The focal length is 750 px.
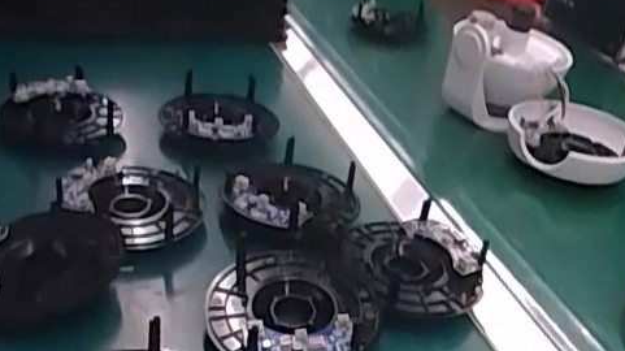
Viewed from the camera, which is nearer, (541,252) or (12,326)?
(12,326)

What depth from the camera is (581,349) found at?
0.476m

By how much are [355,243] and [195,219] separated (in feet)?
0.364

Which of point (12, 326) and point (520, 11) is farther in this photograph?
point (520, 11)

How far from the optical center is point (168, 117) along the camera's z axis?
633 mm

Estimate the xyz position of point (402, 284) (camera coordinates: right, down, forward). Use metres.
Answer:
(0.057, 0.069, 0.474)

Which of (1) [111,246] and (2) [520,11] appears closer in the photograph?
(1) [111,246]

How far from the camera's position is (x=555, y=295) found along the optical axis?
532mm

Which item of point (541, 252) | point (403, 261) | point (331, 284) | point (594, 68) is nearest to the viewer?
point (331, 284)

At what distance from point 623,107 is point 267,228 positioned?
0.718m

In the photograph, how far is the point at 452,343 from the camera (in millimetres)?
460

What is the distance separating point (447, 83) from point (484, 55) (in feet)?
0.163

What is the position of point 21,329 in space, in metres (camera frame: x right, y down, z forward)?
(-0.163, 0.086, 0.414)

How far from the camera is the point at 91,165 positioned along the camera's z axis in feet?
1.709

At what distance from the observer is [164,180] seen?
1.817 ft

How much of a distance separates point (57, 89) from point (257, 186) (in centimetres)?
20.2

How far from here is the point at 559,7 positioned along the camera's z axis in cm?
113.9

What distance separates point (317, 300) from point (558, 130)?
0.384 meters

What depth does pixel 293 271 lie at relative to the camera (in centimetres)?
46.8

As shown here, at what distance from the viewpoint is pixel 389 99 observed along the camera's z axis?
3.697ft

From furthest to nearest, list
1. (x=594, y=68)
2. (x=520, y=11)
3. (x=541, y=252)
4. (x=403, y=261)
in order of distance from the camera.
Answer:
(x=594, y=68), (x=520, y=11), (x=541, y=252), (x=403, y=261)

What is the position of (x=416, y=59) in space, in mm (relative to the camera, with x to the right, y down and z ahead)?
(156, -175, 1133)

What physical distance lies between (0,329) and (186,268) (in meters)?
0.123
